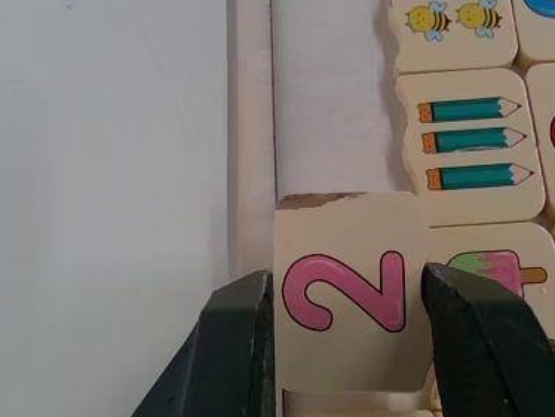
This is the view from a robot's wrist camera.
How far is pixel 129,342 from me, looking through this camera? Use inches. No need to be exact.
Pixel 129,342 sits about 5 in away.
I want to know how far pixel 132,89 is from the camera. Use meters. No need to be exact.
Estimated at 0.14 m.
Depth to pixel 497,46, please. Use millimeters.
Its depth is about 131 mm.
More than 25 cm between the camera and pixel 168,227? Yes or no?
no
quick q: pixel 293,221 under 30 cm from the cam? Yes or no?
yes
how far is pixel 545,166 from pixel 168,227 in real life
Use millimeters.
About 81 mm apart.
